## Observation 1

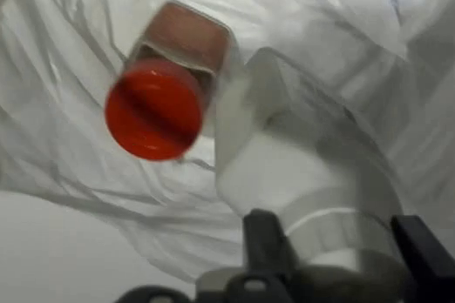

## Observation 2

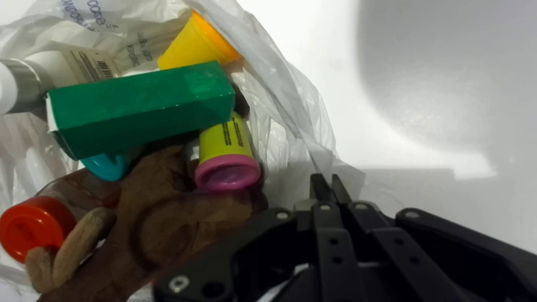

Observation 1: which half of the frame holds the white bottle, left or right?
right
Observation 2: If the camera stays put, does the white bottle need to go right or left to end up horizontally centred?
right
